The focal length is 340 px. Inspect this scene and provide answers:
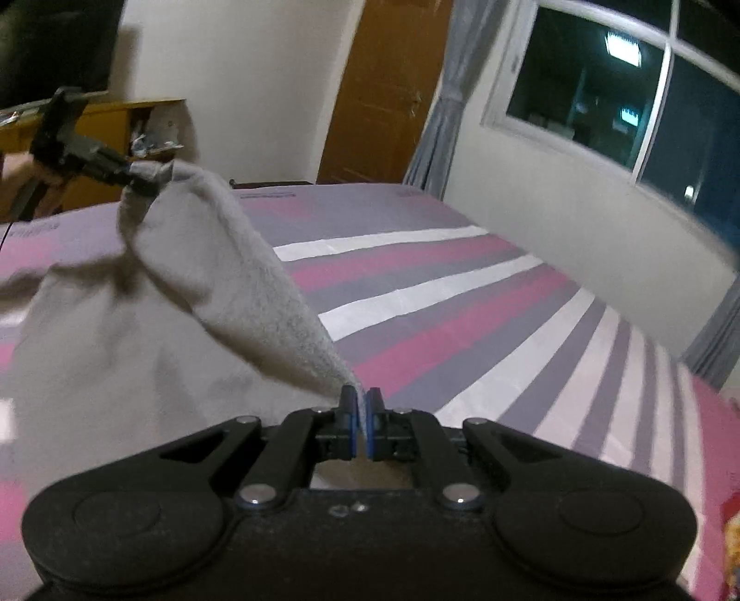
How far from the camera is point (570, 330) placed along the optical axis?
1.964 ft

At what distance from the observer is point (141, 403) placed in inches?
9.32

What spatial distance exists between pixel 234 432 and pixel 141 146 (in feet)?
6.110

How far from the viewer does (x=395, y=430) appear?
0.099 m

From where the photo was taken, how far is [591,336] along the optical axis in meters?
0.603

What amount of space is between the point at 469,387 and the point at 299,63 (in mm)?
2342

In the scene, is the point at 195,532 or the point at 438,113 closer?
the point at 195,532

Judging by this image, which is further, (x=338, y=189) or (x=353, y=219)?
(x=338, y=189)

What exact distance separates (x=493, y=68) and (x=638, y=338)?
5.044 ft

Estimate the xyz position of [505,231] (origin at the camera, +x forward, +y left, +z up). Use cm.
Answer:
(161.6, -78.9, 47.8)

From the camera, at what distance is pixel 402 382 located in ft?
1.228

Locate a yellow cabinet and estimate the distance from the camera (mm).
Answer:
(102,123), 1028 mm

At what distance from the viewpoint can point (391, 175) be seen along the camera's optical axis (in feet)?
6.368

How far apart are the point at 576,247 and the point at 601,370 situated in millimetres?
1169

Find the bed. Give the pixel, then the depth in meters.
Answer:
[461,297], 0.574 meters

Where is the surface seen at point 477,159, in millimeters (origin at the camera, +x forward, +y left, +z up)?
(1587, -653, 876)

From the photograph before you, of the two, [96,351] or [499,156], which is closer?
[96,351]

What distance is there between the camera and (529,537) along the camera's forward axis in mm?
42

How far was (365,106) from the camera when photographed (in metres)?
1.906
